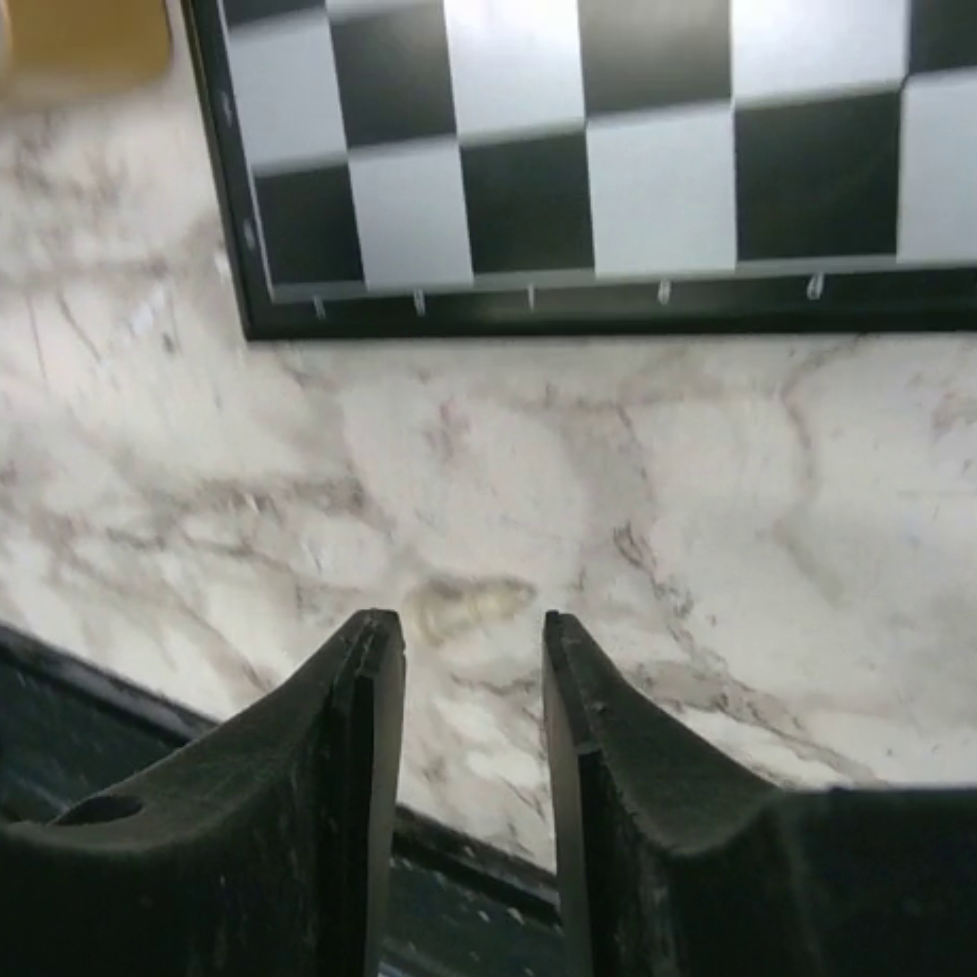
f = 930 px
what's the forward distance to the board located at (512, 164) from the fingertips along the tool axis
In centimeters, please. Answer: approximately 11.3 centimeters
